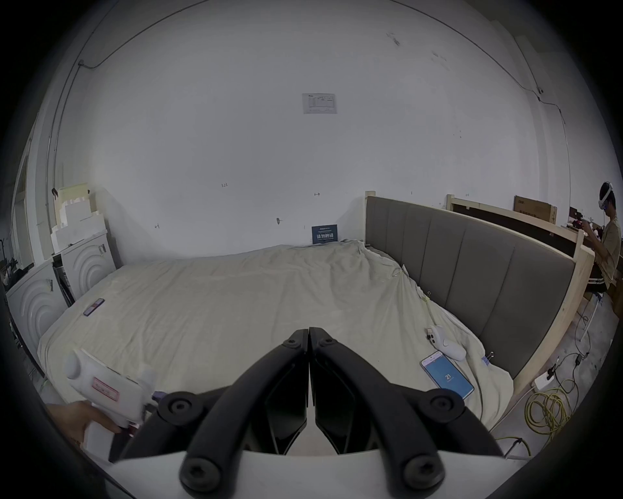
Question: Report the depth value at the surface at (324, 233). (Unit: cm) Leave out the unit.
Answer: 129.2

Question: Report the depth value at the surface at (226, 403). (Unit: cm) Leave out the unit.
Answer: 4.2

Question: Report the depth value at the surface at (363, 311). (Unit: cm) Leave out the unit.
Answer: 54.8

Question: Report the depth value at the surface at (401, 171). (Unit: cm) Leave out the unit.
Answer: 120.1

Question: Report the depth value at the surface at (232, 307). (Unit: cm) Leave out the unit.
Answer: 61.0

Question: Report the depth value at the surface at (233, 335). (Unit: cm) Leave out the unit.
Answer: 48.4

